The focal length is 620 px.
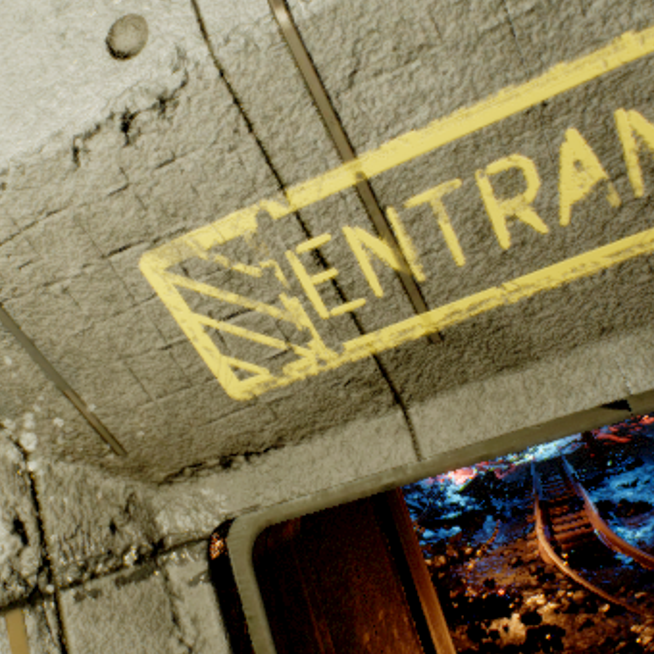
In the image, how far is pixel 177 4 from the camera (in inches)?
38.1

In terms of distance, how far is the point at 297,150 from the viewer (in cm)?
102

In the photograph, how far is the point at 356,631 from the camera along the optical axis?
7.04 ft

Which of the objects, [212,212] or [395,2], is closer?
[395,2]

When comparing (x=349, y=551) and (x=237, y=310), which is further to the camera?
(x=349, y=551)

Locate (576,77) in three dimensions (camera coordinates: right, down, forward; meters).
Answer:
(0.39, -0.39, 0.96)

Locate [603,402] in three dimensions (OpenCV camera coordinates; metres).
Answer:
(0.54, 0.14, 1.23)

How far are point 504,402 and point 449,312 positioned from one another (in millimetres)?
236

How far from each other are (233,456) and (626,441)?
1912 centimetres

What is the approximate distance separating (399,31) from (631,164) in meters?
0.45

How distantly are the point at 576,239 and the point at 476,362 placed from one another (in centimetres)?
31

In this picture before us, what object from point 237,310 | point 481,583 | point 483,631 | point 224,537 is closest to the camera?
point 237,310

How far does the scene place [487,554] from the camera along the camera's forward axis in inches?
406

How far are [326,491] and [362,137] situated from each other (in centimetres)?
86

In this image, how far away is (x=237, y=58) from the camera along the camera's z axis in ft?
3.10

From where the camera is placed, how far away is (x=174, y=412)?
1.36 metres

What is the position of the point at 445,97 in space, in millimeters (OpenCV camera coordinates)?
(189, -370, 974)

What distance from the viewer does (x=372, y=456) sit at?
1.36 metres

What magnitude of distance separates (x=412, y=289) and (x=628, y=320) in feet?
1.38

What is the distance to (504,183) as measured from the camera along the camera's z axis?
1.05 m

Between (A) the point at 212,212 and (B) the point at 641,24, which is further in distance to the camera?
(A) the point at 212,212

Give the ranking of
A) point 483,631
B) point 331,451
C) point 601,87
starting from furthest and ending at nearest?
1. point 483,631
2. point 331,451
3. point 601,87

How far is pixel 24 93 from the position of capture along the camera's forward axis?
105 cm
